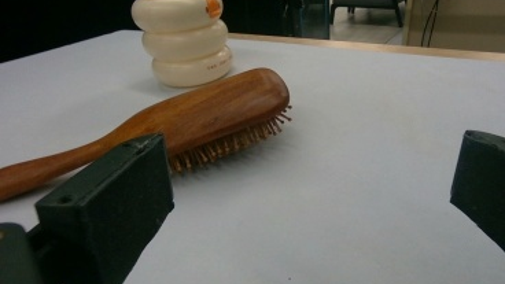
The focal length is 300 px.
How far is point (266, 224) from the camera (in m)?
0.178
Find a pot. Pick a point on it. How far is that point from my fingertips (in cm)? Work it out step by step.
Where the fingertips would meet: pixel (314, 166), depth ≈ 11.2 cm
Pot: pixel (184, 37), depth ≈ 33.0 cm
Ahead = object depth − fingertip depth = 33.0 − 11.2 = 21.8 cm
Right of the fingertips ≈ -12.7 cm
Down from the fingertips ≈ -13.0 cm
Total distance = √(ahead² + right² + down²) = √(21.8² + (-12.7)² + (-13.0)²) = 28.4 cm
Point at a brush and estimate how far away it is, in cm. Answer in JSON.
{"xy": [199, 125], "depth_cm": 20.1}
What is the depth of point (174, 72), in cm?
35.1
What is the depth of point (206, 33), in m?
0.339
